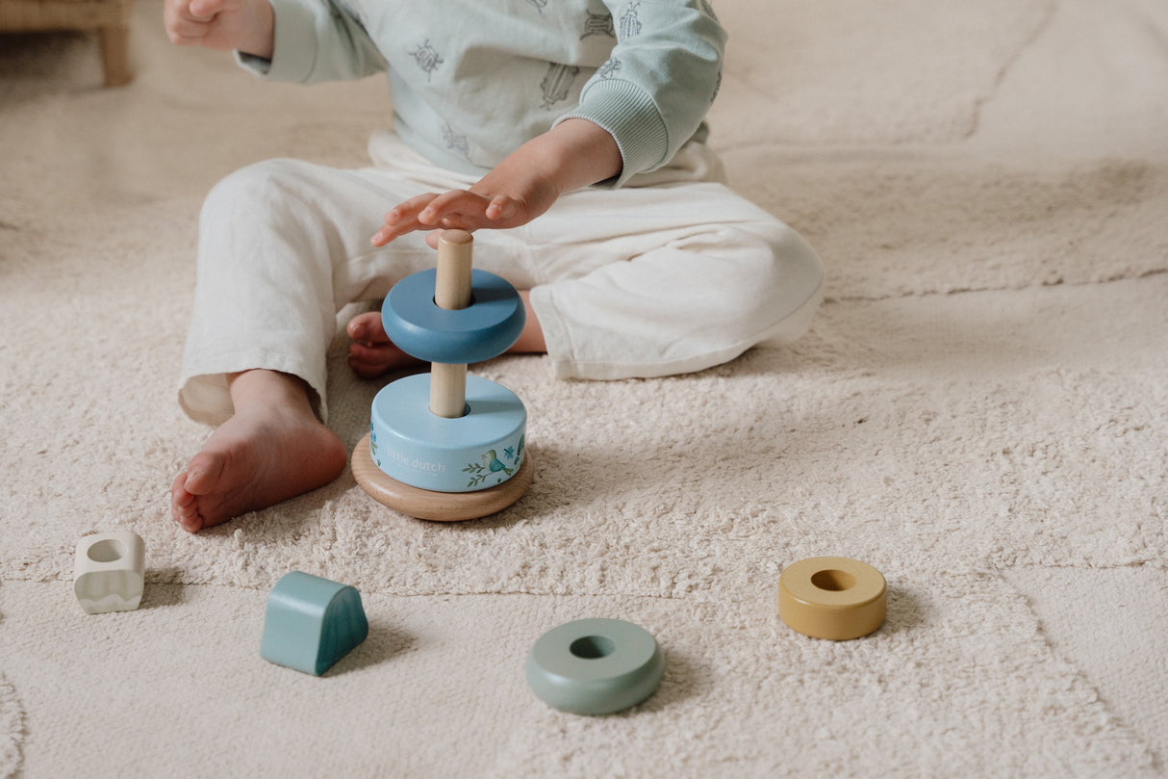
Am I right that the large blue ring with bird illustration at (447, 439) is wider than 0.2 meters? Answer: no
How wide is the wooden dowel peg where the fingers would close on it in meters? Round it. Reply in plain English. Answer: I'd estimate 0.02 meters.
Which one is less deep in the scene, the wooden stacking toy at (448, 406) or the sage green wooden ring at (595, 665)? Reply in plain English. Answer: It looks like the sage green wooden ring is nearer.
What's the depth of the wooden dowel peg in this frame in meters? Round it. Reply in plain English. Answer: Close to 1.06 meters.
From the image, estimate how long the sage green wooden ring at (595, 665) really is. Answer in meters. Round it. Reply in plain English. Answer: Roughly 0.07 meters.
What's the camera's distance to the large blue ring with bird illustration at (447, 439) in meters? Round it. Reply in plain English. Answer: It's 1.08 meters away.
